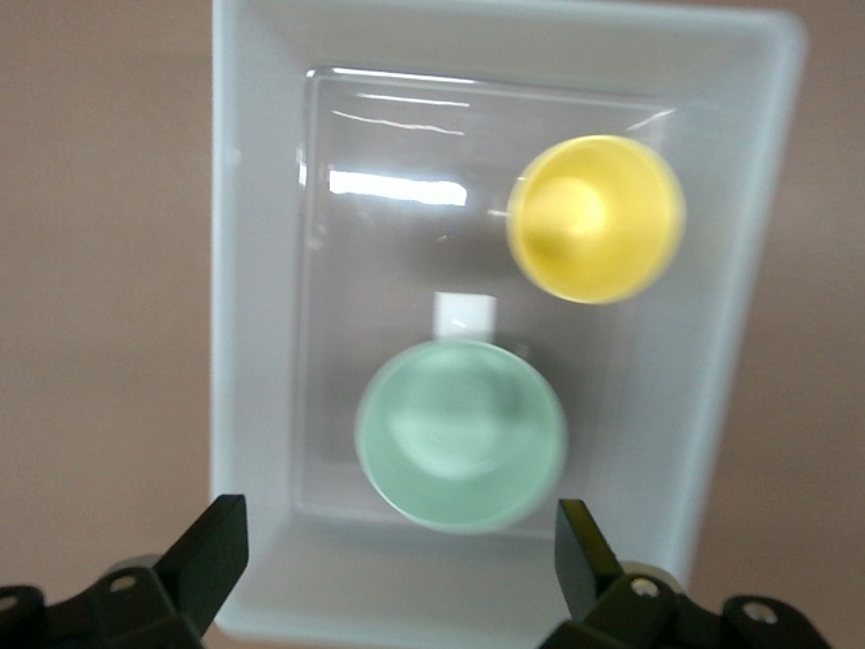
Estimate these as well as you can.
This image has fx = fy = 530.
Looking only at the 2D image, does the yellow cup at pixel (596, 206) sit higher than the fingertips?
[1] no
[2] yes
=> 2
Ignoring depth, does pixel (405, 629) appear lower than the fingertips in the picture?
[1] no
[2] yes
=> 2
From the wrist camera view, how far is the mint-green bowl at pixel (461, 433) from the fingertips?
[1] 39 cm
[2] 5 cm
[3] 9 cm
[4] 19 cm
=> 4
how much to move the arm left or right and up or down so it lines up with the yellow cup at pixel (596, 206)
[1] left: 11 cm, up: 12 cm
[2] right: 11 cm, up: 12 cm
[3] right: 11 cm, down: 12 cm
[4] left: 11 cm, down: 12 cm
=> 2
